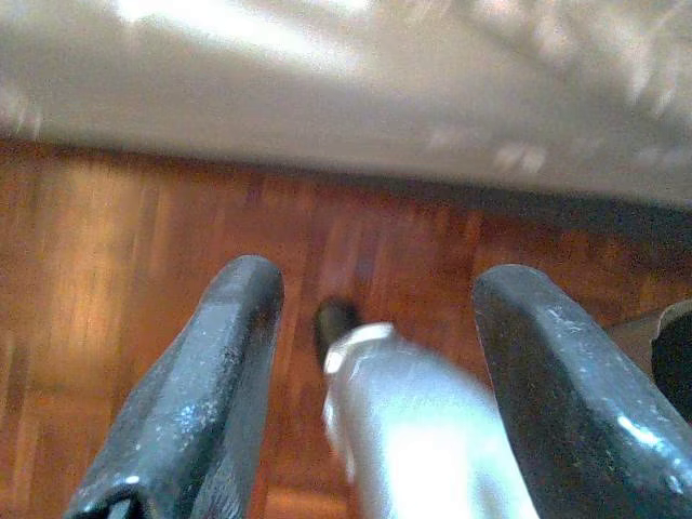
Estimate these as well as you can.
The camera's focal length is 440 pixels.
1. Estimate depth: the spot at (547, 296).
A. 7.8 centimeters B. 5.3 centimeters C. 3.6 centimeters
A
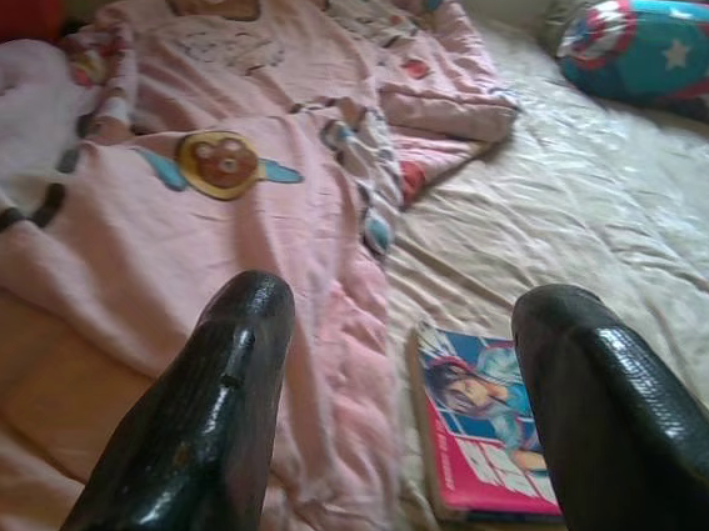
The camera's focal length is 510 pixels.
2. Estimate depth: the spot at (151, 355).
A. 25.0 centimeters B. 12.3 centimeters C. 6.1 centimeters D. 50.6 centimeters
A
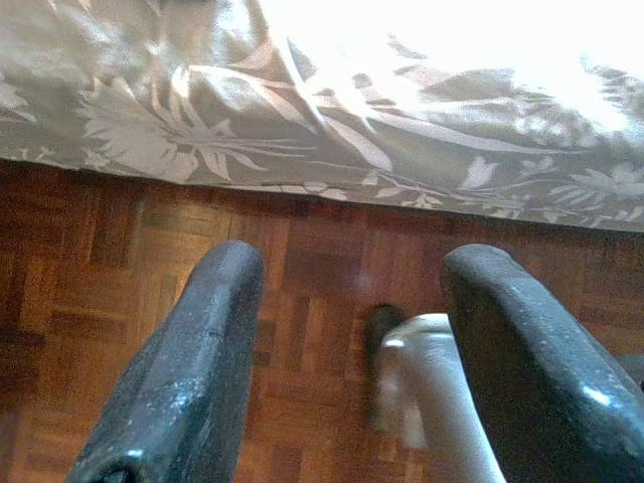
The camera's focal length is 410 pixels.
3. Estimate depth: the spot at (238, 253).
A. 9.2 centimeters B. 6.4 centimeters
A
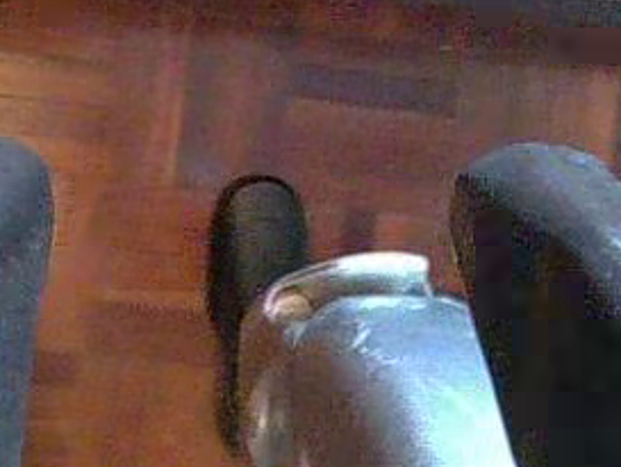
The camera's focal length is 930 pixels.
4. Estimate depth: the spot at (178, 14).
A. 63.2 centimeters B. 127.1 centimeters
A
